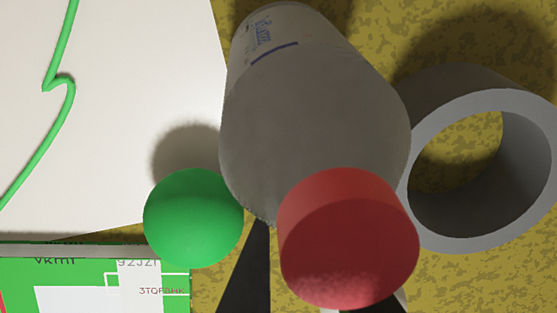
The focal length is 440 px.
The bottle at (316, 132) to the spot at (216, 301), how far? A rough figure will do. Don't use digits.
ten inches
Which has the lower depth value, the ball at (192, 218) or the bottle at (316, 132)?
the bottle
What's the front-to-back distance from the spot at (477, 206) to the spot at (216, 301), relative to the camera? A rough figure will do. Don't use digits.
two inches
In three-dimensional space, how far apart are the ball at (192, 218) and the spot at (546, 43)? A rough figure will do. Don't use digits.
nine inches
